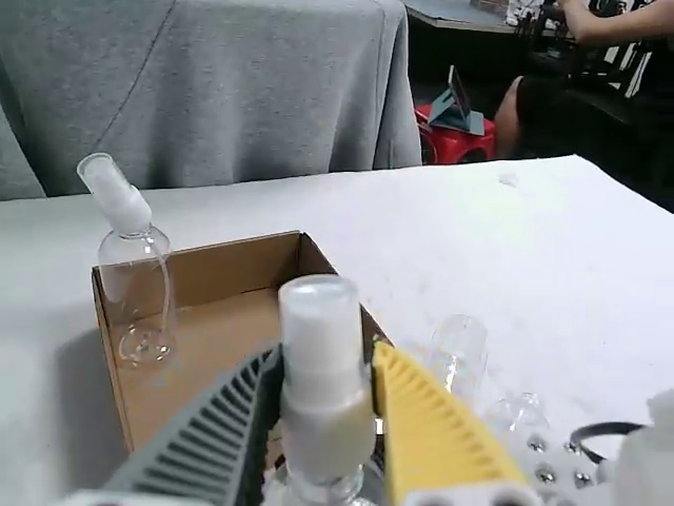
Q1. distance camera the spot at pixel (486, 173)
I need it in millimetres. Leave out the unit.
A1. 658

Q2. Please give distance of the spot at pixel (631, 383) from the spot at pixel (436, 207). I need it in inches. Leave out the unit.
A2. 10.8

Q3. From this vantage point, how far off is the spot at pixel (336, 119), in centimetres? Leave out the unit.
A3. 56.1

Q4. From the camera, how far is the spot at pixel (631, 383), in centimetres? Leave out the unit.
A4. 37.1

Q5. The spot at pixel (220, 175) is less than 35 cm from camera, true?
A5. No.

